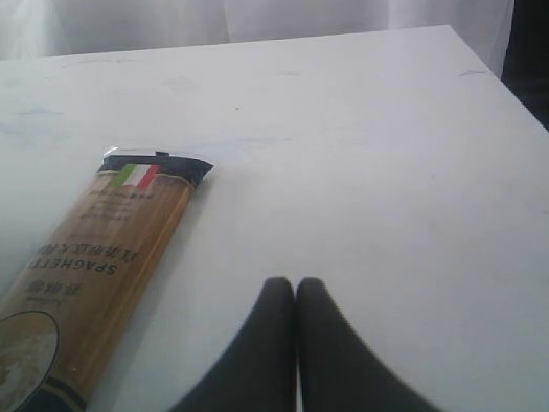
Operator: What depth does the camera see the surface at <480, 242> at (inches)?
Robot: Its depth is about 15.0 inches.
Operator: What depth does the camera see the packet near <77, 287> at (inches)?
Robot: Its depth is about 13.1 inches.
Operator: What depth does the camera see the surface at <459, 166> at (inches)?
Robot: Its depth is about 17.9 inches.
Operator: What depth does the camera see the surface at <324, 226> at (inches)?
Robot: Its depth is about 16.0 inches.
